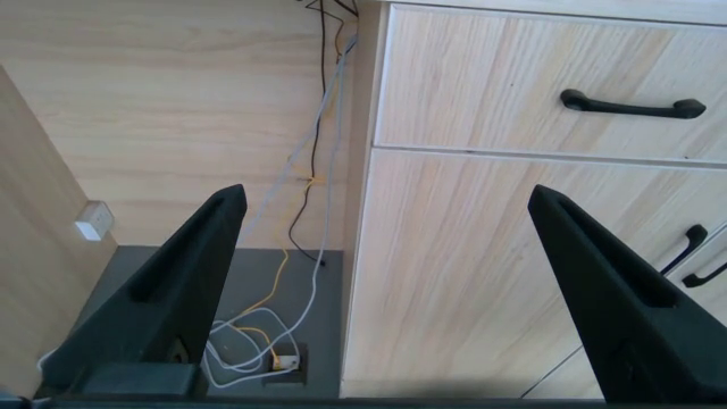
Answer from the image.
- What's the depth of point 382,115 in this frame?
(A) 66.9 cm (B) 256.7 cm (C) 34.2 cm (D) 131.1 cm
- C
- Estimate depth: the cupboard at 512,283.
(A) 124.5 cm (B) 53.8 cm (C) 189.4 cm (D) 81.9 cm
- B
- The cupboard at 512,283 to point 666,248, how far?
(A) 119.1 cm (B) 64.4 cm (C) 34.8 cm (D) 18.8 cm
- D
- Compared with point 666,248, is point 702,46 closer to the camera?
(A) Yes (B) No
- A
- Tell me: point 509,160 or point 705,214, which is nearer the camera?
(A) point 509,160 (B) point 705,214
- A
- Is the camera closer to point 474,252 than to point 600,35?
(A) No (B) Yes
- A
